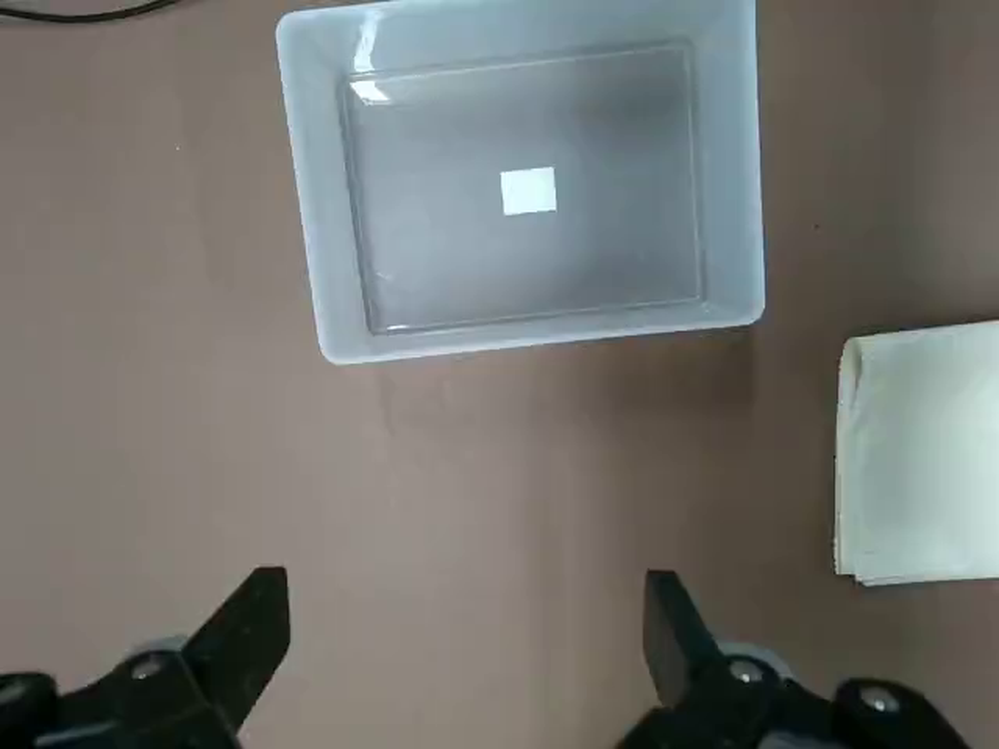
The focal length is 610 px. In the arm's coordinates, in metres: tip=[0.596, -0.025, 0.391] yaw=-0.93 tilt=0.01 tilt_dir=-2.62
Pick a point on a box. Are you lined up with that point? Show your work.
Box: pixel (531, 336)
Spot straight below the gripper: (501, 379)
Error right in the picture ≈ 0.024 m
Error up in the picture ≈ 0.044 m
Picture right, in the arm's axes = (cos(yaw), sin(yaw)) = (cos(-0.93), sin(-0.93)) = (0.598, -0.802)
Picture up, in the arm's axes = (-sin(yaw), cos(yaw)) = (0.802, 0.598)
Move = error right × picture right + error up × picture up = 0.024 × (0.598, -0.802) + 0.044 × (0.802, 0.598) = (0.050, 0.007) m
Goal = tip + move = (0.596, -0.025) + (0.050, 0.007) = (0.646, -0.018) m
Distance to move = √(0.050² + 0.007²) = 0.050 m
Lined up (within 0.02 m)? 0.050 ≥ 0.02, so no
